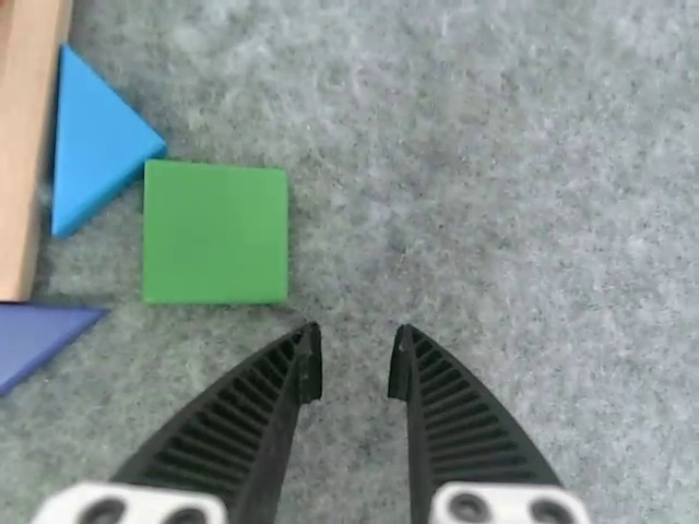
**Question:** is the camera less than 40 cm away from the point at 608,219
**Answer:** yes

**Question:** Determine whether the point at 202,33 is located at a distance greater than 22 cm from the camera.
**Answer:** no

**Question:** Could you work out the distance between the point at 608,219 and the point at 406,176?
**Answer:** 7.6 cm

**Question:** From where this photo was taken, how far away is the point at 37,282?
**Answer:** 12.3 cm

